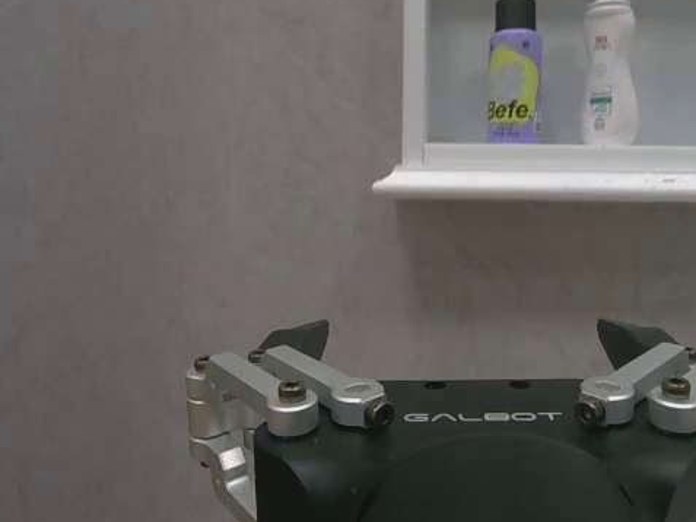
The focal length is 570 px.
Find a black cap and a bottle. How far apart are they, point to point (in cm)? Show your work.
Black cap: pixel (514, 9), depth ≈ 46.4 cm
Bottle: pixel (612, 107), depth ≈ 46.9 cm
Gap in the image plane ≈ 11.3 cm
Depth gap = 46.9 - 46.4 = 0.5 cm
Straight-line distance = √(gap in the image plane² + depth gap²) = √(11.3² + 0.5²) = 11.3 cm
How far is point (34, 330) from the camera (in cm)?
59.8
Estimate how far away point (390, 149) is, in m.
0.564
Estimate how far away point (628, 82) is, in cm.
47.2
